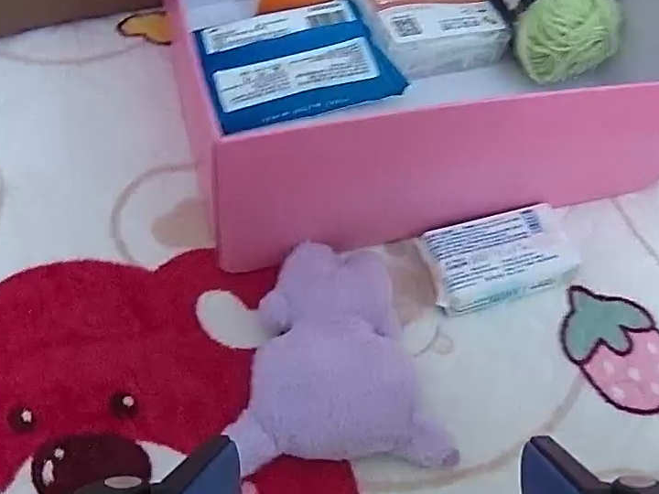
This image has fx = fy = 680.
If this photo were printed across a two-page spread, which page would the pink box at pixel x=459, y=175 be on, left or right?
Answer:
right
If you convert top-origin pixel y to y-up coordinates using y' = height - y, which has the smaller y', the small white packet at pixel x=496, y=268 or the purple plush toy?
Answer:
the purple plush toy
Viewing this image upside down (turned, not mirrored), which side of the purple plush toy is the small white packet at pixel x=496, y=268 on, left or right?
Answer:
left
If the arm reached for the image centre instead of the pink box at pixel x=459, y=175, which way would it be off from the pink box at pixel x=459, y=175, left or right?
Answer:
left
Swiping on a touchscreen showing this image from the small white packet at pixel x=496, y=268 straight over to the purple plush toy, would the swipe go right or left?
Answer:
left
